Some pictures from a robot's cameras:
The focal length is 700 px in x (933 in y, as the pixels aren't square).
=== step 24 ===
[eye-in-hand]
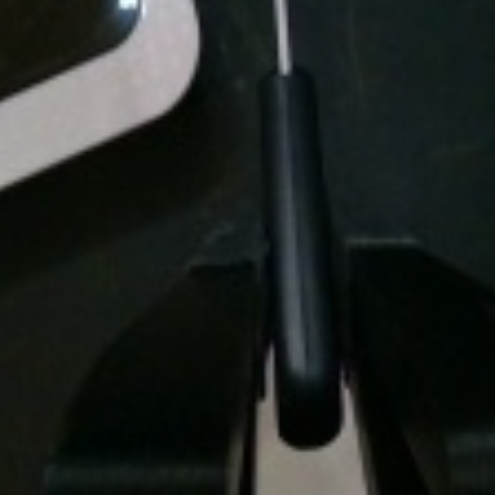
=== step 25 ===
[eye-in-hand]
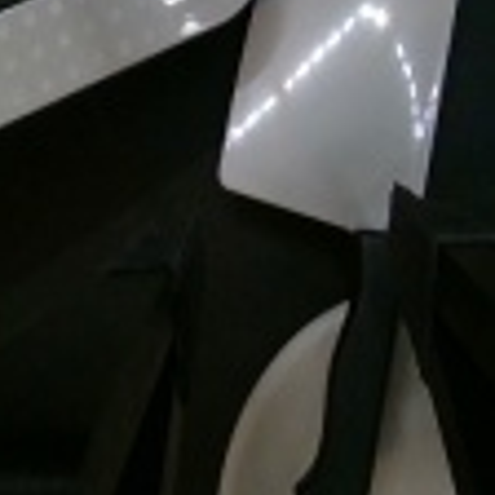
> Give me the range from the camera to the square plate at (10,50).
0.165 metres
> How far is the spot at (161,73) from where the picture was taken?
0.188 metres
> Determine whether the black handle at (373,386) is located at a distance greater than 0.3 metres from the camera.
no
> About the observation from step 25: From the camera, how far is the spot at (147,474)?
0.117 metres
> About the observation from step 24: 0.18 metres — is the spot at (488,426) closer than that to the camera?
yes
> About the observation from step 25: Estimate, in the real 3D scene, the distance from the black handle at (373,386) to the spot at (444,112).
0.056 metres
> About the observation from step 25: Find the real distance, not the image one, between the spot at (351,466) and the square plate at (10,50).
0.111 metres
